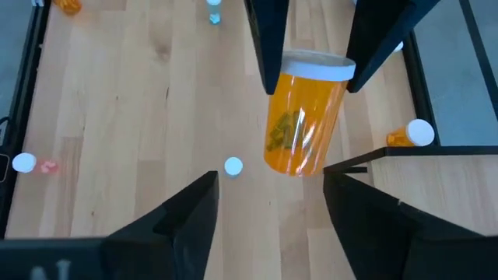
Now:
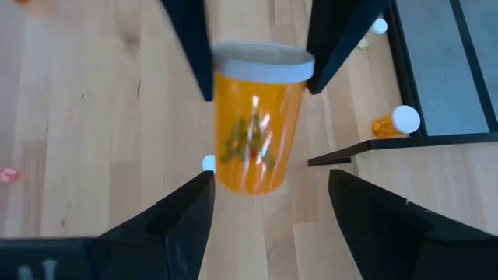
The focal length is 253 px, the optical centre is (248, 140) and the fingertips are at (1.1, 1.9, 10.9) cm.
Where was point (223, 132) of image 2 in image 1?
[272, 123]
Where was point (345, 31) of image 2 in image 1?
[383, 40]
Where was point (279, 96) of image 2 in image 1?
[326, 91]
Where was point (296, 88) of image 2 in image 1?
[339, 86]
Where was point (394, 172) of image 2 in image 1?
[408, 181]
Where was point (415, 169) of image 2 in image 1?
[429, 180]
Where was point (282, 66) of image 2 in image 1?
[331, 67]
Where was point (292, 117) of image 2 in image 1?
[334, 111]
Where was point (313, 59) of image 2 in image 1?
[354, 63]
